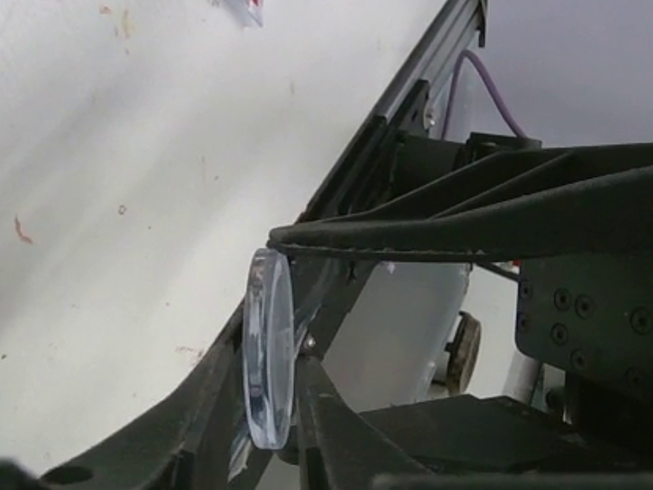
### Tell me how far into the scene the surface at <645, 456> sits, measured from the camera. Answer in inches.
5.9 in

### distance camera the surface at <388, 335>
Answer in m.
0.686 m

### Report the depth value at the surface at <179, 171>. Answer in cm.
28.9 cm

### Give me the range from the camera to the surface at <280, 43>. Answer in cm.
35.0 cm

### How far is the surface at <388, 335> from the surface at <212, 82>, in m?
0.444 m

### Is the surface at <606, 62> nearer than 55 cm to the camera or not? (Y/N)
N

